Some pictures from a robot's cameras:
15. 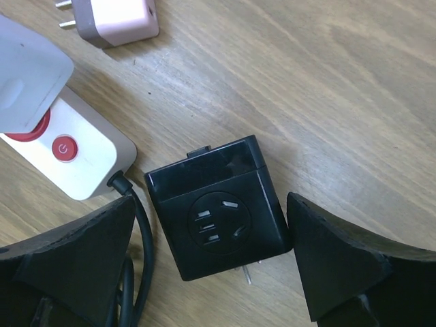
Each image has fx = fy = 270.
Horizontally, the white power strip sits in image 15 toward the left.
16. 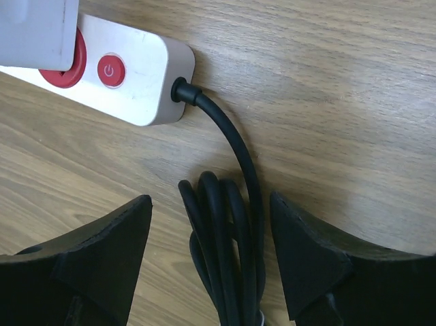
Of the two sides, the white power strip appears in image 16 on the left.
